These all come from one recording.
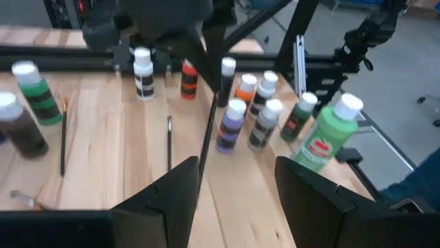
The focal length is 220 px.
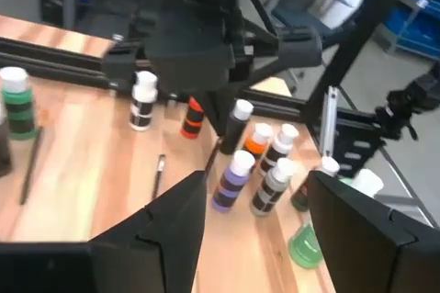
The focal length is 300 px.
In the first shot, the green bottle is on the right.
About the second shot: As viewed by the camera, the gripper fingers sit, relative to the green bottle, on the right.
